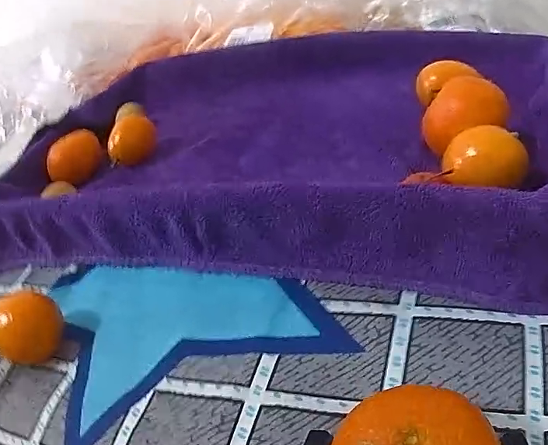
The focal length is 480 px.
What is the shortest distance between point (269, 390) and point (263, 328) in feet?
0.088

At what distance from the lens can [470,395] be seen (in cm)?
12.2

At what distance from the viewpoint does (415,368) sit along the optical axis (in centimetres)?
13.6

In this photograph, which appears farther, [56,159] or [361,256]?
[56,159]

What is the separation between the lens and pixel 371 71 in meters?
0.319

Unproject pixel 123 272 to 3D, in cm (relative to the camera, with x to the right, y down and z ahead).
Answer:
(-7.2, 2.0, 22.0)

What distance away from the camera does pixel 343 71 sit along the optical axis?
1.079 ft

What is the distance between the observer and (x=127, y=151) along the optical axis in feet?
0.949

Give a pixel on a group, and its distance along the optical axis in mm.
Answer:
(473, 137), 174 mm

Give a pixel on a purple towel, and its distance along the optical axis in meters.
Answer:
[329,230], 0.163 meters

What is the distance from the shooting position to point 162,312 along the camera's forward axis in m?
0.190

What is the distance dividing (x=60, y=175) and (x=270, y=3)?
0.252 meters

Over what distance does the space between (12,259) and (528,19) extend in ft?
1.276

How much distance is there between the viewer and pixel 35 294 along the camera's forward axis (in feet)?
0.620

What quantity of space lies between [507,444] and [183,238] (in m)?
0.142

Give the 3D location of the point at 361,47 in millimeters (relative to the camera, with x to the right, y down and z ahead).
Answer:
(54, -125, 321)

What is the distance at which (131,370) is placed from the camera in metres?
0.169

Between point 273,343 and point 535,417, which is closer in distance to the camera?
point 535,417

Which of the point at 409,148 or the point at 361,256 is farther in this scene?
the point at 409,148
